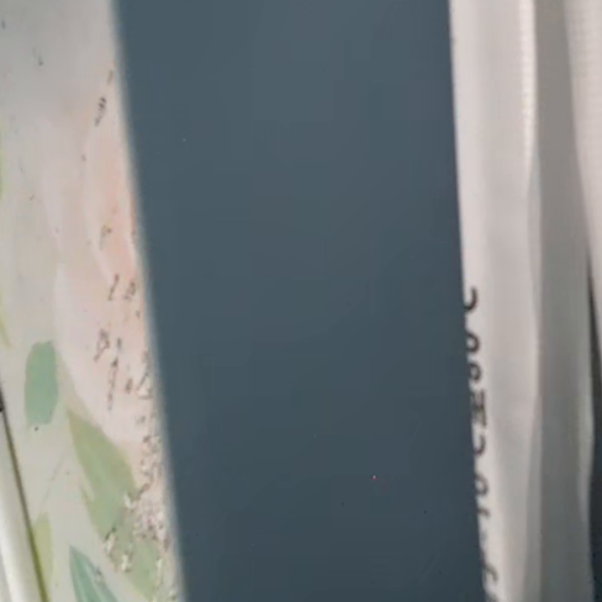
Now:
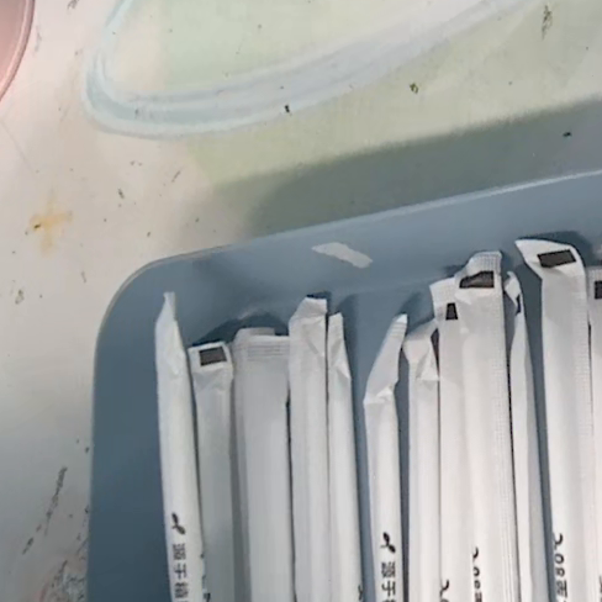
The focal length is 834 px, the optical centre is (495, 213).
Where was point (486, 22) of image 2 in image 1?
out of view
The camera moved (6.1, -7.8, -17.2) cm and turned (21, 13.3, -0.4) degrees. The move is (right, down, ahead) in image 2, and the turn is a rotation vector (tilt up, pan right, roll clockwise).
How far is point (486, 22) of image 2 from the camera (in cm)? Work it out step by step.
Match in image 1: out of view, so can't triangulate
Depth: about 26.1 cm
